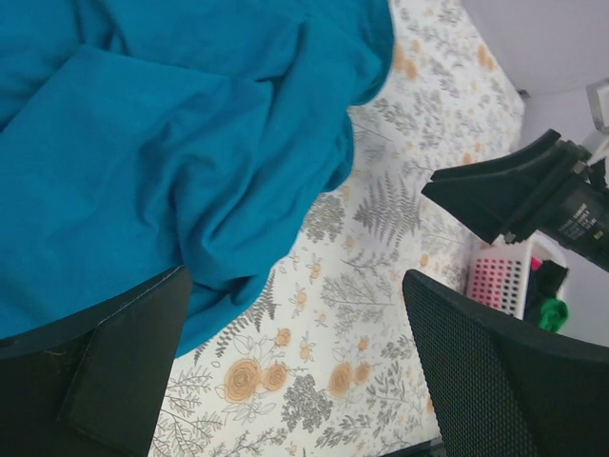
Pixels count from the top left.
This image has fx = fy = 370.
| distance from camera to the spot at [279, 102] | 303 mm |
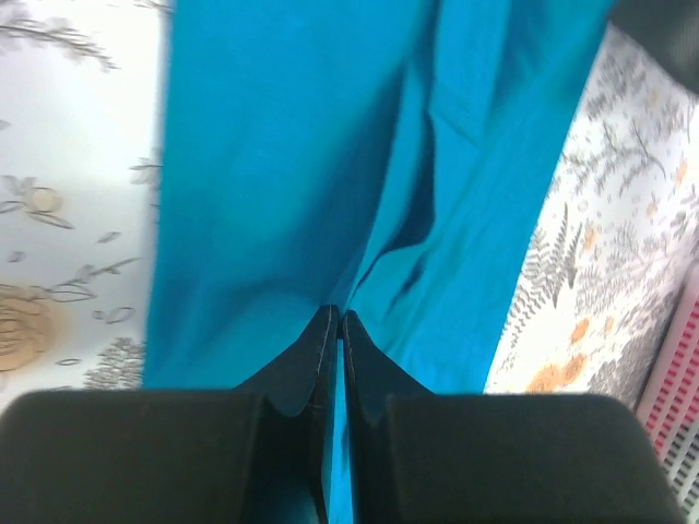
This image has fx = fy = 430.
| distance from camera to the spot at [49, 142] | 119 mm |
